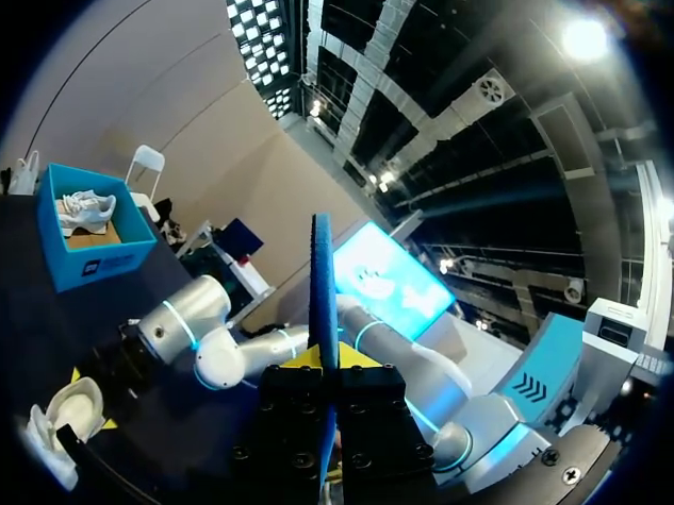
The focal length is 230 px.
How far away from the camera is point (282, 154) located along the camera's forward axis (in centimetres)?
232.7

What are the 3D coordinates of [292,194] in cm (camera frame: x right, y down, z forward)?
(-46.8, -61.6, 228.3)

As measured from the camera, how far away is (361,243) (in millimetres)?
1973

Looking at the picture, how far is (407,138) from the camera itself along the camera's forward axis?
5701 millimetres

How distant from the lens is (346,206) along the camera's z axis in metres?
2.276

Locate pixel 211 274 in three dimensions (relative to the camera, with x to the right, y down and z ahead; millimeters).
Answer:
(-1028, 179, 1637)

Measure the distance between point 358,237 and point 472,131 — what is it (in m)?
4.472

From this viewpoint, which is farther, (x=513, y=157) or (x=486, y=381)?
(x=513, y=157)

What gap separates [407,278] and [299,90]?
898.5 cm

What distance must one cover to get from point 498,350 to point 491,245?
4969 millimetres

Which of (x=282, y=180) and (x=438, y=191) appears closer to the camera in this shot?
(x=282, y=180)

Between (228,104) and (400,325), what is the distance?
2647 mm

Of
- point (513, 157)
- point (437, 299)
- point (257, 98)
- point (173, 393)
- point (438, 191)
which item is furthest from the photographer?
point (438, 191)

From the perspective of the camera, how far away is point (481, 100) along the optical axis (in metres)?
3.079

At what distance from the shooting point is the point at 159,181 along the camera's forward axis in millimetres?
1799

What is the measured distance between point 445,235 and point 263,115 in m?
7.252

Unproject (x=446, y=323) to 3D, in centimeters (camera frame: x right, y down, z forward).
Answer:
(121.8, 78.3, 220.0)

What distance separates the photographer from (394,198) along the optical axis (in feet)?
27.796

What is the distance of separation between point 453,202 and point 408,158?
1933mm

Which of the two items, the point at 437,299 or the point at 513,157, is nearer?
the point at 437,299

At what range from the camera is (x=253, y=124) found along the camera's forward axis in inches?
83.43

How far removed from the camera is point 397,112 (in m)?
5.154

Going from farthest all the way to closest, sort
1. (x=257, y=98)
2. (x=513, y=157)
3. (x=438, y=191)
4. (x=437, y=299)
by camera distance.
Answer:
(x=438, y=191)
(x=513, y=157)
(x=257, y=98)
(x=437, y=299)
